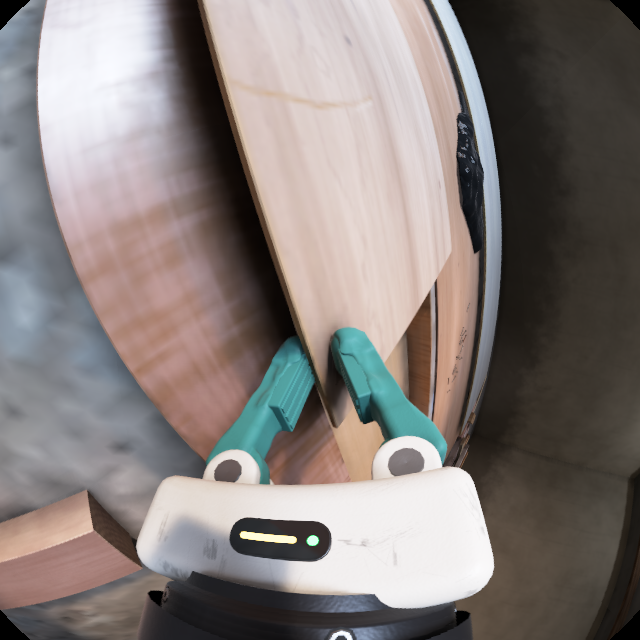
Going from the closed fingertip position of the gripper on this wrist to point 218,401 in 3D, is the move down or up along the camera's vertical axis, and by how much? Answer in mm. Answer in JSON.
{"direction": "down", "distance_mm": 24}

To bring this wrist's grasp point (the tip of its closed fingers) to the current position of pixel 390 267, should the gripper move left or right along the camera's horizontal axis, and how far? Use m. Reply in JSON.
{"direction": "right", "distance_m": 0.040}

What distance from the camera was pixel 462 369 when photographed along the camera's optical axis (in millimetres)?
511

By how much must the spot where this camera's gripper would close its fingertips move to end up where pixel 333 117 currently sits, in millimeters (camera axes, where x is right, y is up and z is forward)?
(3, 108, -27)

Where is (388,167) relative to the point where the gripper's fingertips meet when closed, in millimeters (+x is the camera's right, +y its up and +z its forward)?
(40, 110, 17)

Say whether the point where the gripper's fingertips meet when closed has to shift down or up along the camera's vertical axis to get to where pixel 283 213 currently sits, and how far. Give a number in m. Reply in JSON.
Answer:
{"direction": "up", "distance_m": 0.051}

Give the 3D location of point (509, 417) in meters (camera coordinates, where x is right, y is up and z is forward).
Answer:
(2.176, -1.120, 2.288)

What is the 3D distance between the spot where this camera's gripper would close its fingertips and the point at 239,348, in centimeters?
4.1

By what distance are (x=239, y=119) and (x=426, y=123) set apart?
0.786 feet

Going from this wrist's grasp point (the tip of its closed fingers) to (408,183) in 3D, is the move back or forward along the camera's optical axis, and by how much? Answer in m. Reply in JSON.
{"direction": "forward", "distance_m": 0.044}

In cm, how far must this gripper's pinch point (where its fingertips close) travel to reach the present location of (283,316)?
3.0

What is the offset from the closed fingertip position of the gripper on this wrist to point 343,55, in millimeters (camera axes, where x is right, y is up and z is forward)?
(10, 163, -31)

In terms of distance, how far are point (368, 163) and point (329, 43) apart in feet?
0.253

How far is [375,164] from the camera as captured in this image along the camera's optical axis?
5.00 inches

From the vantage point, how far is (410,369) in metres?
0.365

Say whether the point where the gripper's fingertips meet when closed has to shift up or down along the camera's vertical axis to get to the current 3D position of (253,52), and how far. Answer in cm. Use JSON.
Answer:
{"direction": "up", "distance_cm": 11.2}

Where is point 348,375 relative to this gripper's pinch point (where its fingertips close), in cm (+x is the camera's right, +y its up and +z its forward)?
(0.7, -0.5, -3.0)

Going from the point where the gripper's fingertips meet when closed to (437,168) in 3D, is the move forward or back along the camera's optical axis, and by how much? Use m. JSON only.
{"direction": "forward", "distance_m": 0.108}

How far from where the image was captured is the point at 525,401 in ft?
6.753

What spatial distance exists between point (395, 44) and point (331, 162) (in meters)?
0.212
